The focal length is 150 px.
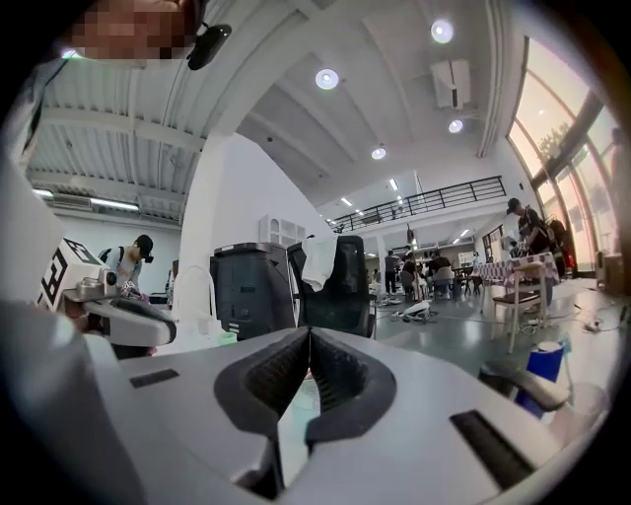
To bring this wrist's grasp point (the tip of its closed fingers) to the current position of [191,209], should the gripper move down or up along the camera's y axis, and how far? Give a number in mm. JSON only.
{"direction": "up", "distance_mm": 451}

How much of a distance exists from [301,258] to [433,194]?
6.318m

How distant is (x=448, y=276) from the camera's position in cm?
251.8

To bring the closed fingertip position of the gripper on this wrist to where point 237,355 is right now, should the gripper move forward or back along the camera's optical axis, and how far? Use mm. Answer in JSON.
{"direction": "back", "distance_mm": 46}

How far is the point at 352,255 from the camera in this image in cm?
79.0

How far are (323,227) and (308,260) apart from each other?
3465mm

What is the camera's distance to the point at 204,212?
111.0cm

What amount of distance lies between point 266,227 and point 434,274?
3685mm

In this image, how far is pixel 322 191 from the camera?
6785mm

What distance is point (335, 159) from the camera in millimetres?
5746

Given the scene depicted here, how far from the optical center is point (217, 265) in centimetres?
113.3

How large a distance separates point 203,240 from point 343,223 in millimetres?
6374

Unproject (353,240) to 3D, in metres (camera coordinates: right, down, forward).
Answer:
(0.222, -0.089, 0.756)

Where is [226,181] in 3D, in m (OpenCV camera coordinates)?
(-1.371, -1.226, 2.090)

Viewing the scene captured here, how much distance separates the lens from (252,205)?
2.490 metres

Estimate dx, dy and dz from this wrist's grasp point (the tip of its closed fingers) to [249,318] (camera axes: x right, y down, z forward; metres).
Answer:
(-0.405, 0.360, 0.828)

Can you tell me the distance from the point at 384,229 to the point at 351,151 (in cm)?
351.0

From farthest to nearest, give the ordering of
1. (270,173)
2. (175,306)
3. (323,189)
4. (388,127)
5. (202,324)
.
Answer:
(323,189), (388,127), (270,173), (202,324), (175,306)

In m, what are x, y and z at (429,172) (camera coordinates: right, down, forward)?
(4.457, -3.204, 4.285)

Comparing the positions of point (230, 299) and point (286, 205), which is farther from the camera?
point (286, 205)

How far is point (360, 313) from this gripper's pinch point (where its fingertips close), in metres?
0.809

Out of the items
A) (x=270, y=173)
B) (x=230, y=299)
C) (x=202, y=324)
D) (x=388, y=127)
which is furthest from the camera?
(x=388, y=127)

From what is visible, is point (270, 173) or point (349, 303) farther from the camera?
point (270, 173)

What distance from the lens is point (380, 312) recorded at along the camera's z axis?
2.790m

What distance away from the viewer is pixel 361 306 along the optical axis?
0.823 metres

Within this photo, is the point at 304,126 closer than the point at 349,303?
No

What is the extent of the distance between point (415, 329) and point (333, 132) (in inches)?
251.10
